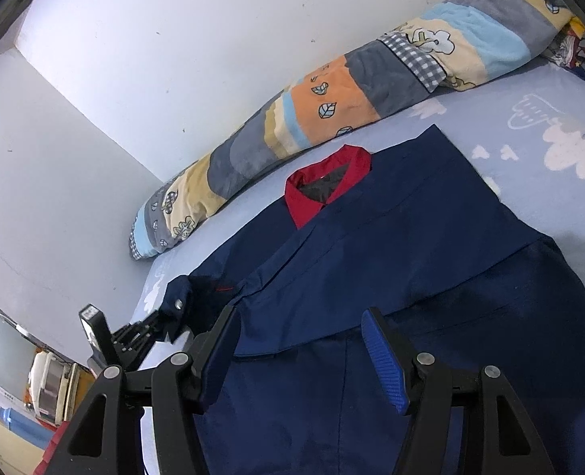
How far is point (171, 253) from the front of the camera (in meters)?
0.873

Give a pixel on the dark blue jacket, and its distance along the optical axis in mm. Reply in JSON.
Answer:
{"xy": [392, 276], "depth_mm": 233}

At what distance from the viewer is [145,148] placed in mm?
1114

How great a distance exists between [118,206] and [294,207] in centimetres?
102.0

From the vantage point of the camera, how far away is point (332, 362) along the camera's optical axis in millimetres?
225

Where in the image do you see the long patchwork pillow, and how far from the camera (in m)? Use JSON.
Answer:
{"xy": [332, 104], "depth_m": 0.469}

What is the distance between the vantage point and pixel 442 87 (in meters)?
0.391

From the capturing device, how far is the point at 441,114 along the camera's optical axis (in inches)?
13.95

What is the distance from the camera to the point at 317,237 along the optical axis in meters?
0.344

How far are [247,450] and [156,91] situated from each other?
1.307 meters

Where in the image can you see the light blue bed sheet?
(533, 140)

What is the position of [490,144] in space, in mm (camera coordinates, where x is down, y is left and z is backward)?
(-138, -283, -251)

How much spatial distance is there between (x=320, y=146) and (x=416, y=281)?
0.432m

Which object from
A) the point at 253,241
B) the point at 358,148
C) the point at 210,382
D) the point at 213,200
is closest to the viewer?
the point at 210,382

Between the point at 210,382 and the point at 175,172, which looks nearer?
the point at 210,382

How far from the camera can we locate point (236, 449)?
8.50 inches

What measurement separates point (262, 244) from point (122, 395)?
1.272 ft

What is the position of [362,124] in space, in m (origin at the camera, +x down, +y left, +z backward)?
(-0.248, -0.152, -0.487)

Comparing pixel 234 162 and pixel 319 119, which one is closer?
pixel 319 119

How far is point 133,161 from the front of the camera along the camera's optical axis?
45.09 inches
